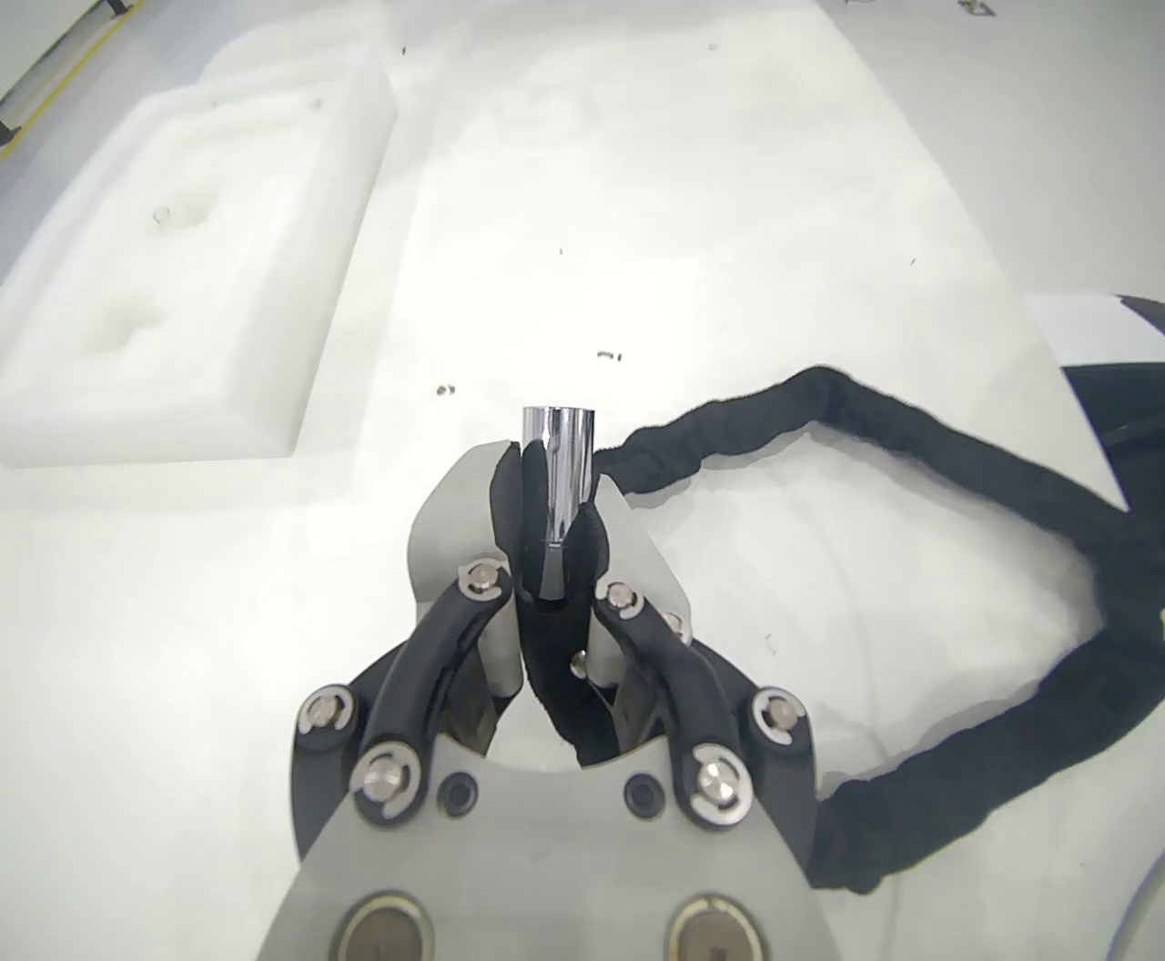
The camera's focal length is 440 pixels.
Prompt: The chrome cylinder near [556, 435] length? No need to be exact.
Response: 2 inches

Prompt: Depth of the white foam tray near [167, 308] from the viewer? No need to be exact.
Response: 8 inches

